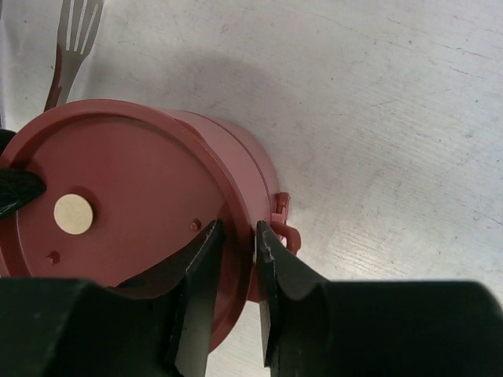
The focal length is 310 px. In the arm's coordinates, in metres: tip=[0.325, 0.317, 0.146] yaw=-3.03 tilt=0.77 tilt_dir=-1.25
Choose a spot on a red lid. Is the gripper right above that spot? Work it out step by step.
Red lid: pixel (151, 180)
Going straight down, the gripper lands at: (238, 227)
Offset right in the image ≈ -0.043 m
Offset up in the image ≈ 0.022 m
Image right, in the arm's axes = (cos(yaw), sin(yaw)) = (cos(-3.03), sin(-3.03)) = (-0.994, -0.111)
Image up, in the arm's axes = (-sin(yaw), cos(yaw)) = (0.111, -0.994)
Move = offset right · image right + offset up · image up = -0.043 · (-0.994, -0.111) + 0.022 · (0.111, -0.994) = (0.045, -0.017) m
Target = tip + move = (0.325, 0.317) + (0.045, -0.017) = (0.370, 0.300) m
Distance to move = √(0.045² + (-0.017)²) = 0.048 m
Lined up (within 0.02 m)? 0.048 ≥ 0.02, so no
